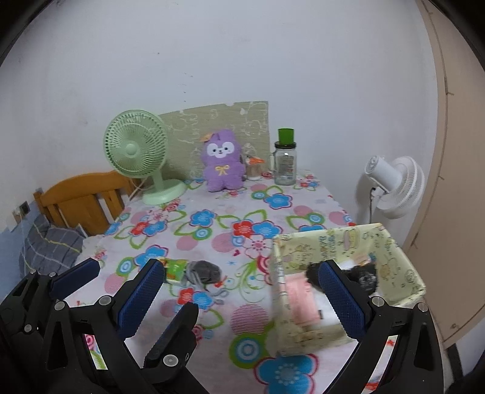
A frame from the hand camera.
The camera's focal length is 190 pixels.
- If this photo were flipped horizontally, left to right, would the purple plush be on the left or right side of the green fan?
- Left
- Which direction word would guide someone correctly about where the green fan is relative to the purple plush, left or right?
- Left
